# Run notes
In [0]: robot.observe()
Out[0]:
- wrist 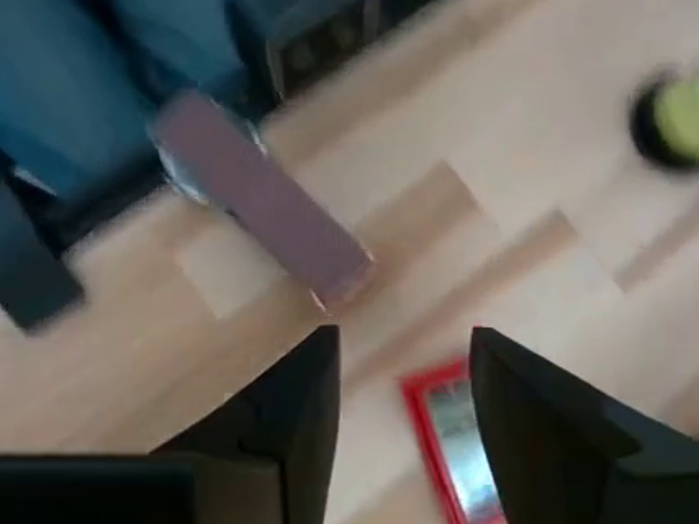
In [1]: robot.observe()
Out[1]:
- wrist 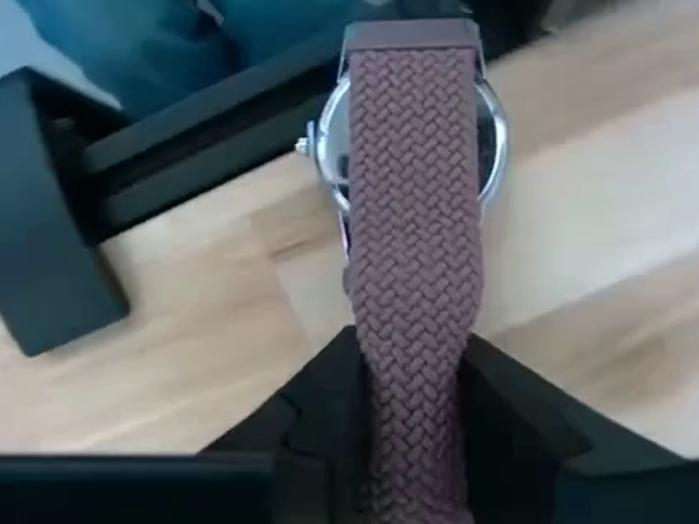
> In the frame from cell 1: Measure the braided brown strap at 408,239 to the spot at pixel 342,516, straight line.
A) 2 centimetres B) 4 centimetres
B) 4 centimetres
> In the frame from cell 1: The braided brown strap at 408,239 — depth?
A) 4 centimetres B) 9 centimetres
B) 9 centimetres
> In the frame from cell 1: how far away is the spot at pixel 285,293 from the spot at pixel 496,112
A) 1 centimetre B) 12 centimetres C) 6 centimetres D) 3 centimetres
C) 6 centimetres
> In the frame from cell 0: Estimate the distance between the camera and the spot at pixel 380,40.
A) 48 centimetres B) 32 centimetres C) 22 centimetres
C) 22 centimetres
